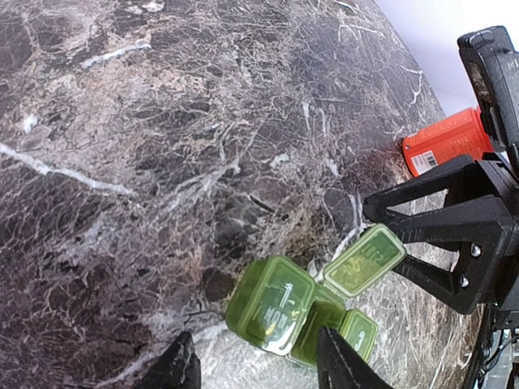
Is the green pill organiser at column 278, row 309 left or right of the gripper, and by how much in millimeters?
right 8
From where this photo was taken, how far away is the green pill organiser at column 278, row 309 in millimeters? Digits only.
110
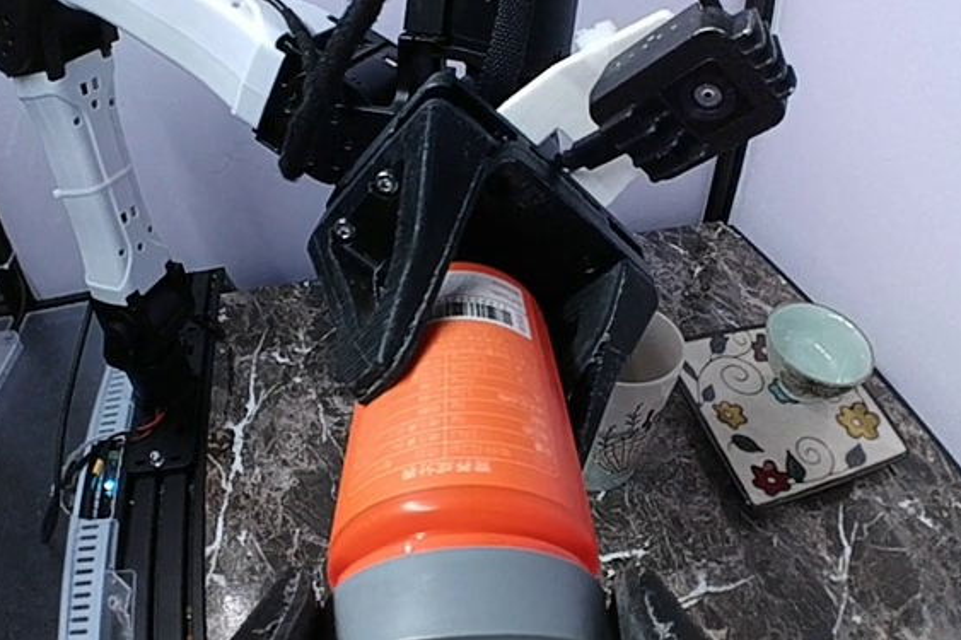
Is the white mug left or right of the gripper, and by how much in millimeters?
right 104
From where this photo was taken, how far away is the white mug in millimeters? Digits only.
398
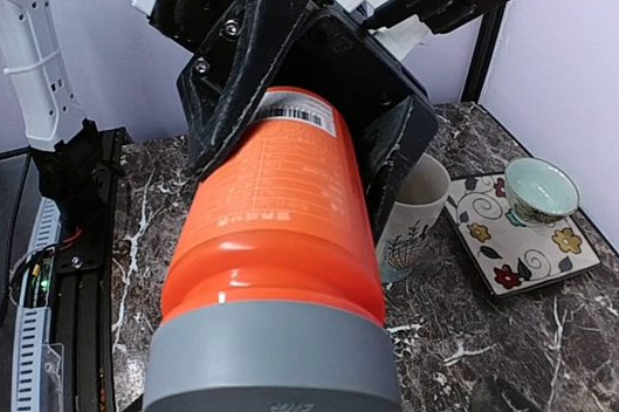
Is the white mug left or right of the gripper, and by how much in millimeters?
right 106
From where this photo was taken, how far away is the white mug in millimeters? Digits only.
412
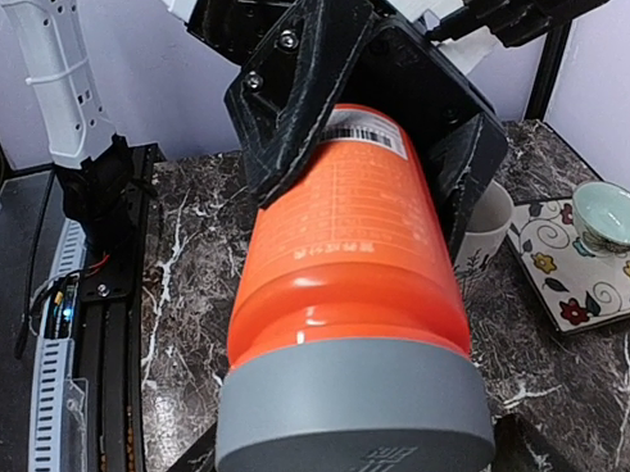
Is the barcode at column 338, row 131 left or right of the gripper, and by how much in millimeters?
left 10
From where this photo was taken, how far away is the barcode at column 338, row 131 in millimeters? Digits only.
121
